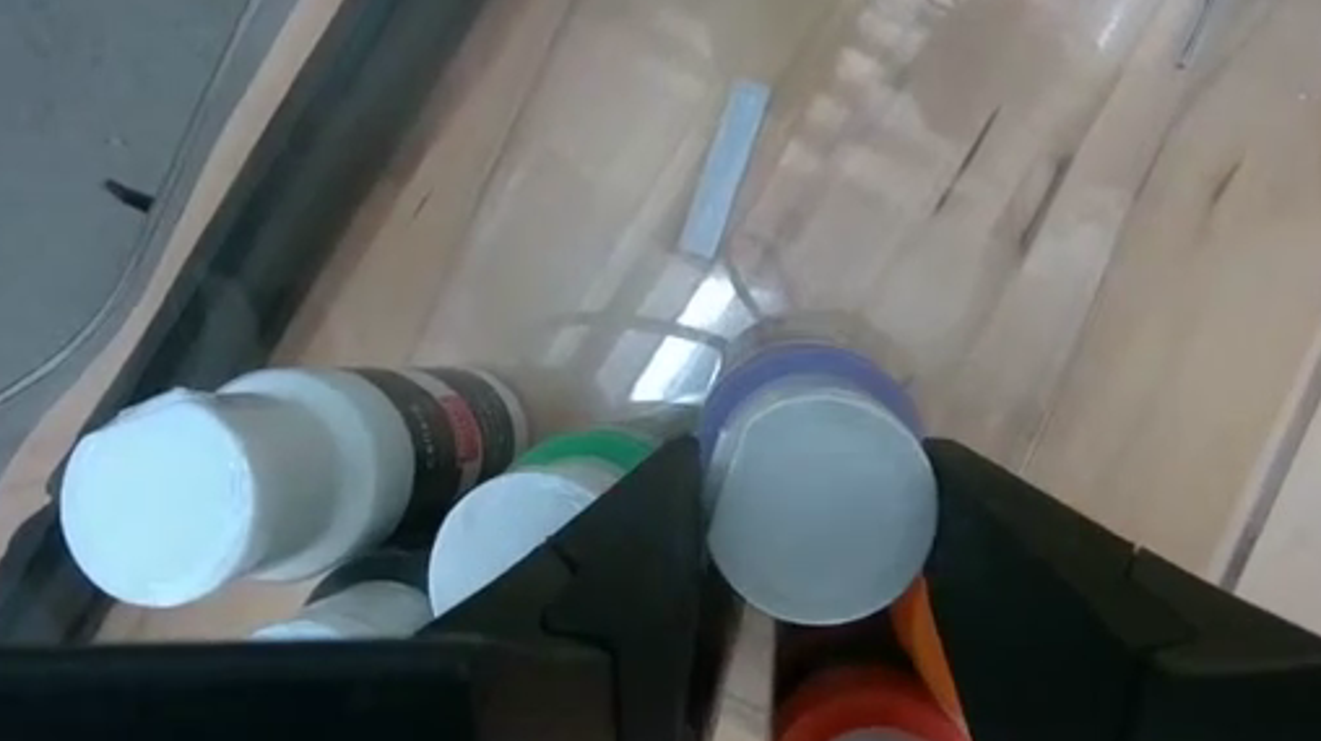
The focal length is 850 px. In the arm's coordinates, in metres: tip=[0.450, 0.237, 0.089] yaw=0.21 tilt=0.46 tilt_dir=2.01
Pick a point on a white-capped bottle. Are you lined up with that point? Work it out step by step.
White-capped bottle: pixel (812, 487)
Spot straight below the gripper: (829, 474)
Gap right in the picture ≈ -0.002 m
Gap up in the picture ≈ -0.001 m
Picture right, in the arm's axes = (cos(yaw), sin(yaw)) = (cos(0.21), sin(0.21)) = (0.978, 0.208)
Picture up, in the arm's axes = (-sin(yaw), cos(yaw)) = (-0.208, 0.978)
Move = gap right · picture right + gap up · picture up = -0.002 · (0.978, 0.208) + (-0.001) · (-0.208, 0.978) = (-0.002, -0.001) m
New position = tip + move = (0.450, 0.237) + (-0.002, -0.001) = (0.448, 0.236) m
Length of the move = √((-0.002)² + (-0.001)²) = 0.002 m
Lined up (within 0.02 m)? 0.002 < 0.02, so yes
